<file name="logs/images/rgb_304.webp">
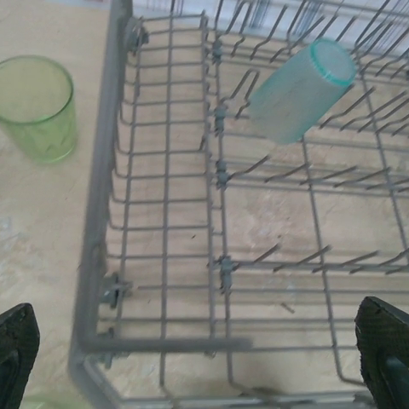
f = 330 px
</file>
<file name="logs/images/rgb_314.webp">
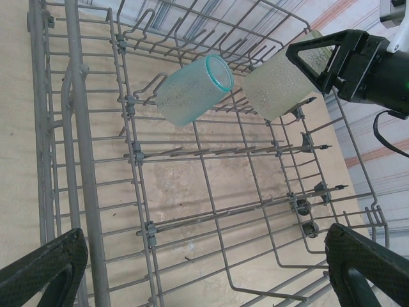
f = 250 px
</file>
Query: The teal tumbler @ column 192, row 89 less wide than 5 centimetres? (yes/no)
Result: No
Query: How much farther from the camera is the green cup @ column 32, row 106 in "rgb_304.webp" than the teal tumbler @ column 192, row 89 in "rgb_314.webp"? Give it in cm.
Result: 5.6 centimetres
